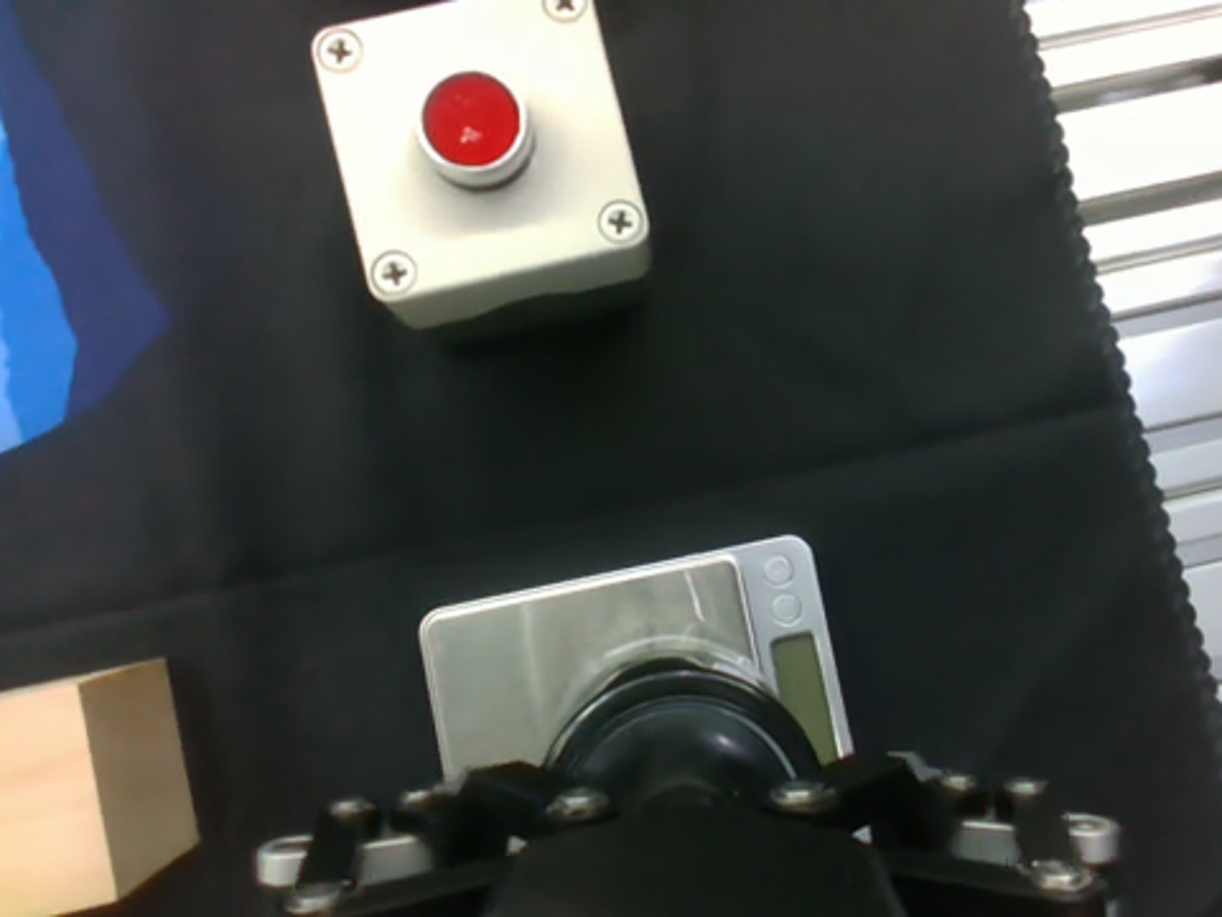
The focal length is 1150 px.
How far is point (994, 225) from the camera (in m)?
0.394
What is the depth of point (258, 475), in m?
0.374
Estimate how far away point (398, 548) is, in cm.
37.5
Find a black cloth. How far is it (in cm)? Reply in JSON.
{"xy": [851, 390], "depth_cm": 38.8}
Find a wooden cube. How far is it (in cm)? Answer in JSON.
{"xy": [36, 778], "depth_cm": 30.7}
